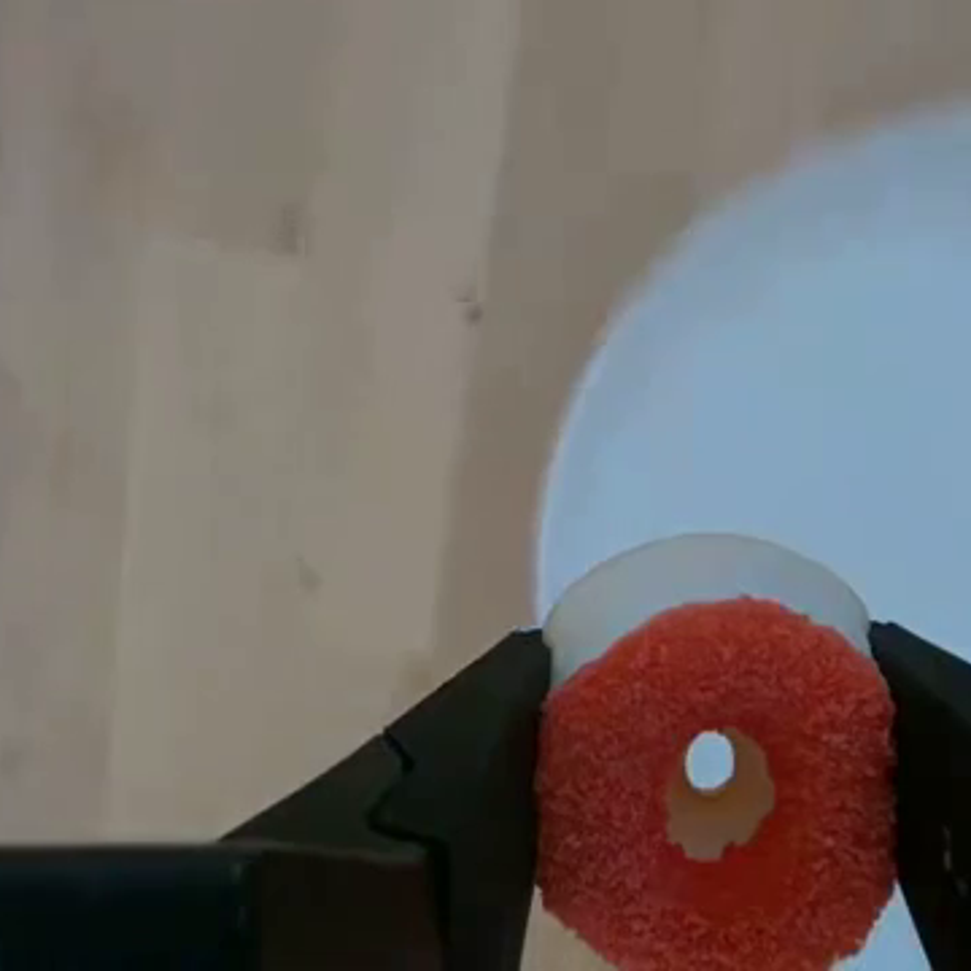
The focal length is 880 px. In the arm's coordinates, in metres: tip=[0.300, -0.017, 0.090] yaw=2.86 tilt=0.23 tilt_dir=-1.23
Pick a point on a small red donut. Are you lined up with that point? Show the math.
Small red donut: pixel (718, 783)
Spot straight below the gripper: (694, 646)
Gap right in the picture: about 0.003 m
Gap up in the picture: about -0.007 m
Picture right, in the arm's axes = (cos(yaw), sin(yaw)) = (cos(2.86), sin(2.86)) = (-0.961, 0.278)
Picture up, in the arm's axes = (-sin(yaw), cos(yaw)) = (-0.278, -0.961)
Move = gap right * picture right + gap up * picture up = 0.003 * (-0.961, 0.278) + (-0.007) * (-0.278, -0.961) = (-0.001, 0.008) m
Goal = tip + move = (0.300, -0.017) + (-0.001, 0.008) = (0.299, -0.009) m
Length of the move = sqrt((-0.001)^2 + 0.008^2) = 0.008 m
Lined up (within 0.02 m)? 0.008 < 0.02, so yes
